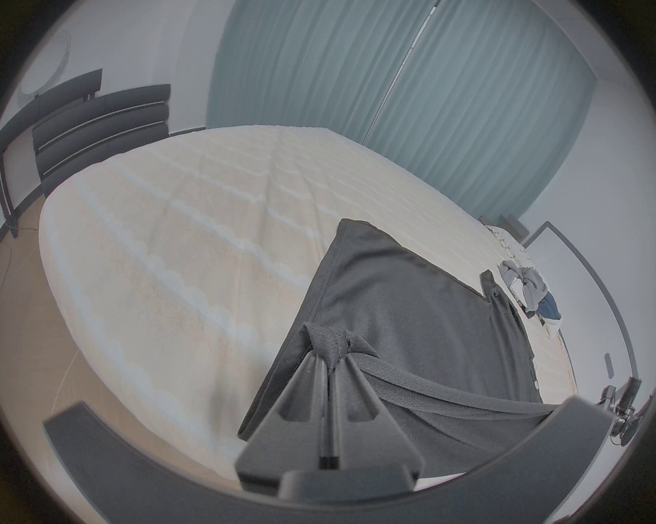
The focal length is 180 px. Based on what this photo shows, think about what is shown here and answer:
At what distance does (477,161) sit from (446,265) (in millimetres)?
1522

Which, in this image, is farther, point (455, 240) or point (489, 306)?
point (455, 240)

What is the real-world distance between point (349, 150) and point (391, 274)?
74.3 cm

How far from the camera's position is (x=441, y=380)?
14.5 centimetres

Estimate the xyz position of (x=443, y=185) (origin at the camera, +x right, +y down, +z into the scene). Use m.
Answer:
(1.013, -0.671, 1.306)

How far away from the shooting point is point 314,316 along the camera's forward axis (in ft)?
0.504

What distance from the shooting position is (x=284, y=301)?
6.18 inches

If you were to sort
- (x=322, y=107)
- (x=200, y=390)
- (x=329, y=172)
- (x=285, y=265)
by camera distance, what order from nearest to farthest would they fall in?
(x=200, y=390) < (x=285, y=265) < (x=329, y=172) < (x=322, y=107)

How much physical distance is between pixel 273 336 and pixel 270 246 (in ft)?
0.330

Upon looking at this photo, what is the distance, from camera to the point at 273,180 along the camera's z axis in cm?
29.1

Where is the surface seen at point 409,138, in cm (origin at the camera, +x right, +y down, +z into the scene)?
(65.5, -98.8, 115.2)

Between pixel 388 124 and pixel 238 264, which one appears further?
pixel 388 124

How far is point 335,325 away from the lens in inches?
6.11

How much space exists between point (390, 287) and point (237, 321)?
6.84 inches

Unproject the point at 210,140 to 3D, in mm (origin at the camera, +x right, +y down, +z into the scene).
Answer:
(-291, -305, 336)

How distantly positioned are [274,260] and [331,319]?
84 mm

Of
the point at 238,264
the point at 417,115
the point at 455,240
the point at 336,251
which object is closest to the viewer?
the point at 238,264

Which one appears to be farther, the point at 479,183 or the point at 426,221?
the point at 479,183

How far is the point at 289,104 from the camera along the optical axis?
3.973ft

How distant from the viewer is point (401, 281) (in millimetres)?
230

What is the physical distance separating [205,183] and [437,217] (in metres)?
0.664

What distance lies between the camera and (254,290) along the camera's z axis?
0.497 feet

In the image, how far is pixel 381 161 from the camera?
0.872m
